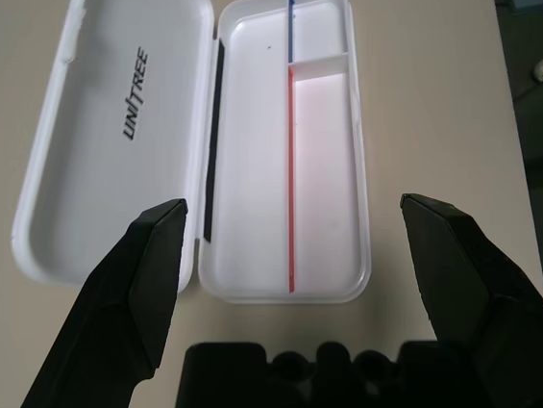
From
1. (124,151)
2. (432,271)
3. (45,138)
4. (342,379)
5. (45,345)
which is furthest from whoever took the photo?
(45,345)

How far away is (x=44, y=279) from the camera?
133mm

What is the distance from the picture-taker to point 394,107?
0.687 feet

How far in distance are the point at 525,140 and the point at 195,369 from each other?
404mm

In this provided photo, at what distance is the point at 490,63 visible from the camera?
20.2 centimetres

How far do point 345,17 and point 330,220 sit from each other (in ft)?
0.428

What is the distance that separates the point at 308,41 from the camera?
0.238 m

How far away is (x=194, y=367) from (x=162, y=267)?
0.043 metres

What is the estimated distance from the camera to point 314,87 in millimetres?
225

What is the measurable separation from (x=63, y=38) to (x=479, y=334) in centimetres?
17.0

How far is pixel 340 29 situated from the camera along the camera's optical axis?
234mm

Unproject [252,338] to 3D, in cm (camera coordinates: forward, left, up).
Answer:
(18.9, 1.0, -6.6)

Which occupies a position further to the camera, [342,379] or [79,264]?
[79,264]

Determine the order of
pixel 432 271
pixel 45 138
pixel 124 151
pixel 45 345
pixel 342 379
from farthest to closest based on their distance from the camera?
pixel 45 345
pixel 124 151
pixel 45 138
pixel 432 271
pixel 342 379

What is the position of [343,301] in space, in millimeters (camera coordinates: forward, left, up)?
(182, -34, -46)

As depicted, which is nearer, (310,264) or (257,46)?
(310,264)

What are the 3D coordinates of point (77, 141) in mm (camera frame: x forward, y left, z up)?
(152, 80, 25)

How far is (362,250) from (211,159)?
100 mm

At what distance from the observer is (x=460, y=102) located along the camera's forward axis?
20.0 cm

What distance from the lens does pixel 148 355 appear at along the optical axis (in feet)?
0.293

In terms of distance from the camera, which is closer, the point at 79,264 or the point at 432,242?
the point at 432,242

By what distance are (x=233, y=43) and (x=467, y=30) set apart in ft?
0.471

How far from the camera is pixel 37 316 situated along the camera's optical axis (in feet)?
0.740
